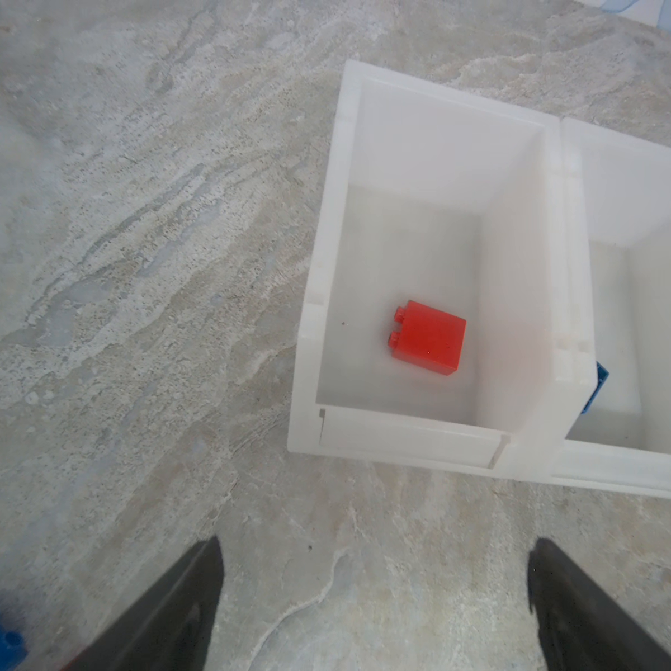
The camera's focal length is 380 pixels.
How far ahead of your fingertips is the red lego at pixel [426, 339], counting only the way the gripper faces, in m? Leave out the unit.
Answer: 0.141
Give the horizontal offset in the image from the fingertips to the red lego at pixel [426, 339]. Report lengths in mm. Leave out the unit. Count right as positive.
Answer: +33
